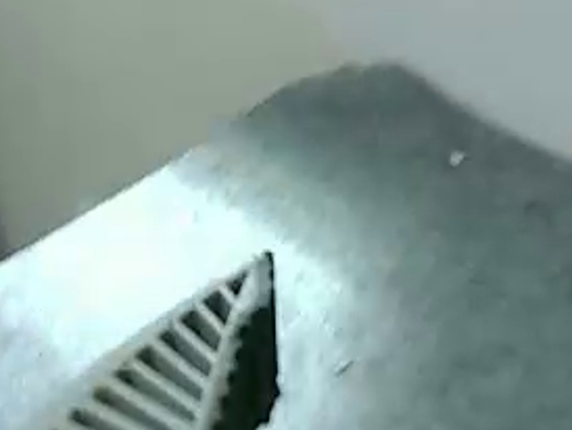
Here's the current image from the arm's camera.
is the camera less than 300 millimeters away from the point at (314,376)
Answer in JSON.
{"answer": false}
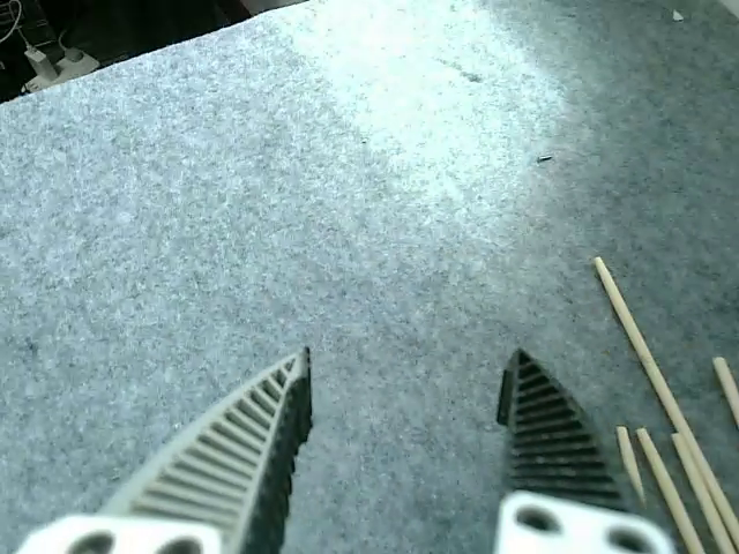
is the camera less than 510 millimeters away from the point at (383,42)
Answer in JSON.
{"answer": true}
